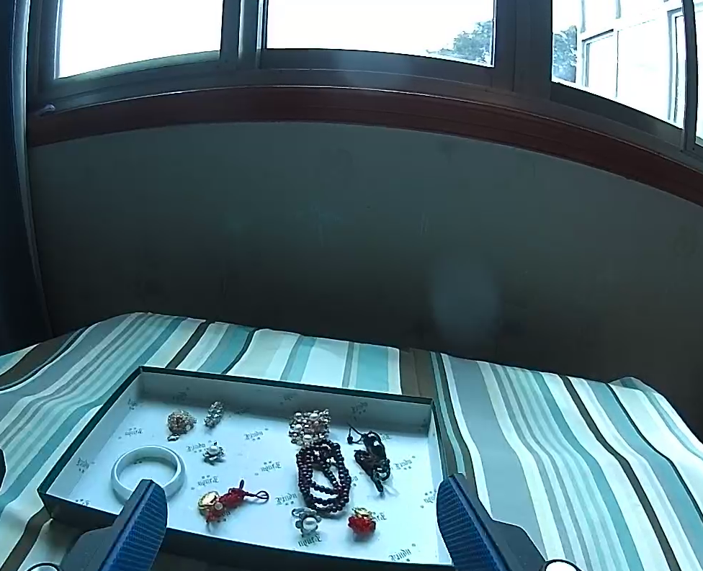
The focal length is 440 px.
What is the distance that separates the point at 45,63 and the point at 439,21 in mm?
944

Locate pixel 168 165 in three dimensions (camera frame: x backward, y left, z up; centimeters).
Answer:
(-82.4, 35.9, 25.8)

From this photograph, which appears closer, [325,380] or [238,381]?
[238,381]

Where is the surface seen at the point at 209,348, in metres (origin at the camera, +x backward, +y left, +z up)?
(-0.612, 0.206, -0.088)

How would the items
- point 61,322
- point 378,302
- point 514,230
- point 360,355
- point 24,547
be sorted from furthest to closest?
1. point 61,322
2. point 378,302
3. point 514,230
4. point 360,355
5. point 24,547

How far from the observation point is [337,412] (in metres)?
0.452

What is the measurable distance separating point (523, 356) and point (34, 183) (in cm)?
119.0

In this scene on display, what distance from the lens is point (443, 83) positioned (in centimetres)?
80.4

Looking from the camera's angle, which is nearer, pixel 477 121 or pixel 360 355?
pixel 360 355

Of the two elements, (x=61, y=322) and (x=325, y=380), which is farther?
(x=61, y=322)

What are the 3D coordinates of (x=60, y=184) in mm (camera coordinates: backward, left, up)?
(-842, 650, 266)

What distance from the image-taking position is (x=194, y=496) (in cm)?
32.6

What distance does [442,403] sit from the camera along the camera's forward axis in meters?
0.534

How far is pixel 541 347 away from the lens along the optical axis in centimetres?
89.1

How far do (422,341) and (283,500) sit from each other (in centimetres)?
61.0

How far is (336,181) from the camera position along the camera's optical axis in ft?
2.686

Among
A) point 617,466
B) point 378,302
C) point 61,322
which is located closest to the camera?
point 617,466

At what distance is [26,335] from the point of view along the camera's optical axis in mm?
813

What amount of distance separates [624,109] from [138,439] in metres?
1.145

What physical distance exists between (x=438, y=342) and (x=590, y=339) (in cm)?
35.4

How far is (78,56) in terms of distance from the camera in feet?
2.803

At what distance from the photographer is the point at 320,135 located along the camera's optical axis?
793 millimetres

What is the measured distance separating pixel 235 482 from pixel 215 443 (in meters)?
0.056
